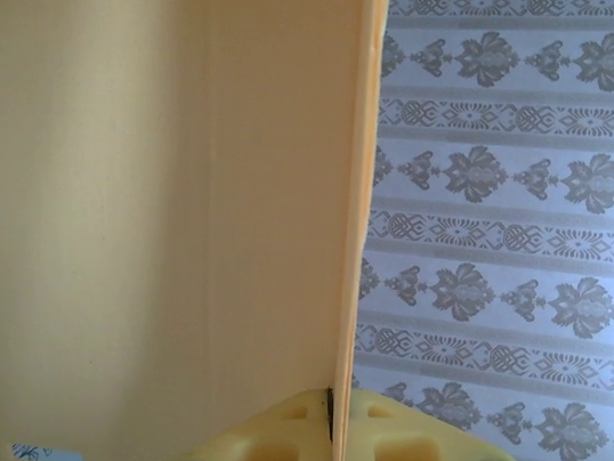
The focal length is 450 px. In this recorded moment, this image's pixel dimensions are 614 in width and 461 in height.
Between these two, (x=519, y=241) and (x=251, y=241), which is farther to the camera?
(x=519, y=241)

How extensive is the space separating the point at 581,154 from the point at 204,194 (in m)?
0.503

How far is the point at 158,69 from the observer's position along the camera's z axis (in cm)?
13.9

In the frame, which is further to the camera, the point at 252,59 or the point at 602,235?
the point at 602,235

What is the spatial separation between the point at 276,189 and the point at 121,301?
0.067 meters

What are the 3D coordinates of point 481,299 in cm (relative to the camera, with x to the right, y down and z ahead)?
(20.4, 8.1, 51.1)

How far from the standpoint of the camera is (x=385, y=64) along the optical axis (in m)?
0.562

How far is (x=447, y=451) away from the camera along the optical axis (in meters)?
0.064

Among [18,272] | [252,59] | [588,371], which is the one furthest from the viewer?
[588,371]

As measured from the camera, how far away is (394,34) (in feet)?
1.846

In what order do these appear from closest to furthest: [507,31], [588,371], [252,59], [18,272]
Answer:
[252,59], [18,272], [588,371], [507,31]

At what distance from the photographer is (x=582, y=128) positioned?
1.632ft

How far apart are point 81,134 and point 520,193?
0.485m

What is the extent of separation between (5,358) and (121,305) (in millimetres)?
46

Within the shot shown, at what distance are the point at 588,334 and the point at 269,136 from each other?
496 millimetres

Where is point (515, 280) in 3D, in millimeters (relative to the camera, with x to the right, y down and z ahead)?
(242, 58, 503)

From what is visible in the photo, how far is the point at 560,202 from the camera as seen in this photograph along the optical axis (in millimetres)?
497

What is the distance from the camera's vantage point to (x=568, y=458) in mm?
472

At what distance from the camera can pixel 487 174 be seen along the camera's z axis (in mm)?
520

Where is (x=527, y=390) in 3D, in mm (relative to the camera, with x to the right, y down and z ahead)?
(252, 183, 489)

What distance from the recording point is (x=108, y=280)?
152mm

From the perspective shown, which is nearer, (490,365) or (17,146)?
(17,146)

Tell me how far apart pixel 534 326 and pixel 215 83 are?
0.485 m
